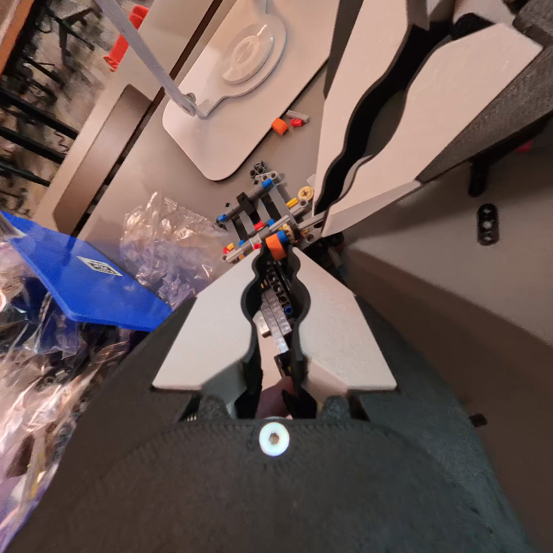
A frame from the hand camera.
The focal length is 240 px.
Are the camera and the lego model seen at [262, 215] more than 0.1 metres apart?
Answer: yes
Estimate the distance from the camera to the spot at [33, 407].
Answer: 0.169 metres, roughly.
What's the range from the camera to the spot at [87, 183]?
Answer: I'd estimate 0.368 metres.
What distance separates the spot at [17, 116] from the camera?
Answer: 2.775 metres or so.
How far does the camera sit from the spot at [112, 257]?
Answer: 0.302 metres.
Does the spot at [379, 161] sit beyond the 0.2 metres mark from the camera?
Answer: no
